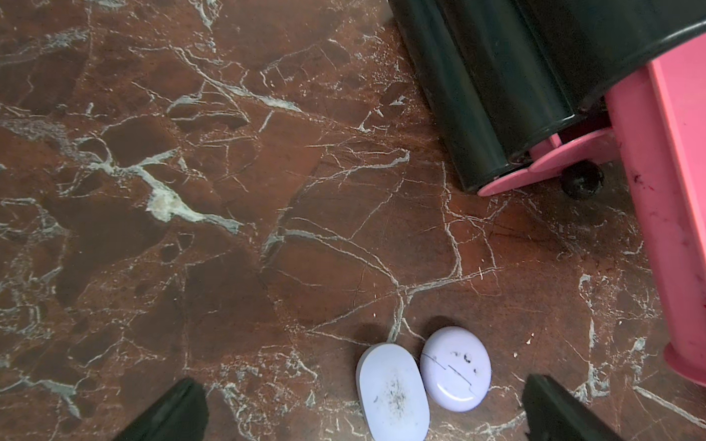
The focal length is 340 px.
How far is point (316,58) to point (220,24)? Measure in cm. Answer: Roughly 8.7 cm.
How far is point (23,435) to point (377,280)? Measure in cm. Answer: Roughly 22.4 cm.
How far is point (444,377) to point (315,388)? Measure in cm. Answer: Roughly 8.6 cm.
Estimate the distance between the camera and point (352,5). Measure in cm. Answer: Close to 31.7 cm.
Point (220,24): more than 55 cm from the lens or not? Answer: no
Okay, point (316,58) versus point (444,377): which one's closer to the camera? Answer: The closer one is point (444,377).
How far away does point (377,280) sit from the point where this was shot? Measure in cm. Answer: Its depth is about 25.6 cm.
Estimate the camera's range to point (315,388). Measure in cm. Answer: Depth: 23.2 cm.
